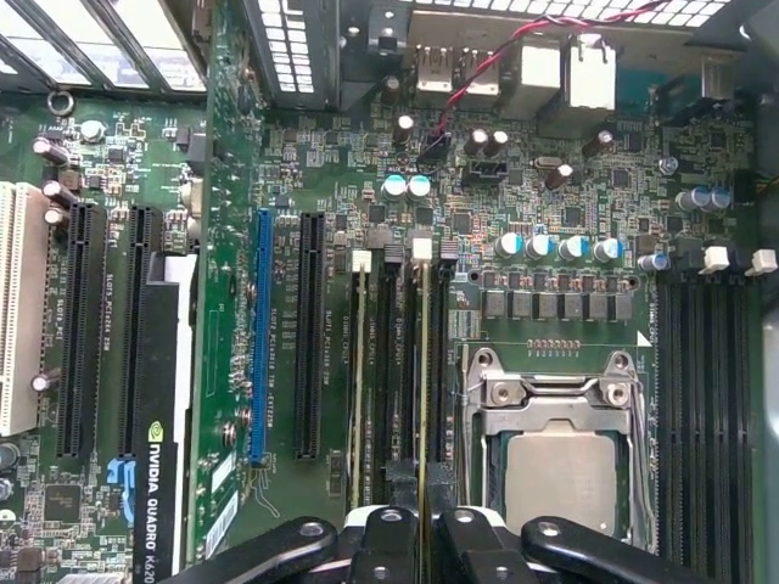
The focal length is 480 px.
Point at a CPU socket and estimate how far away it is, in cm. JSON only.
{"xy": [560, 458], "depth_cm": 18.2}
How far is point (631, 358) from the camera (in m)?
0.192
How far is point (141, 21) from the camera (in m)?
0.139
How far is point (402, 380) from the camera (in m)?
0.183
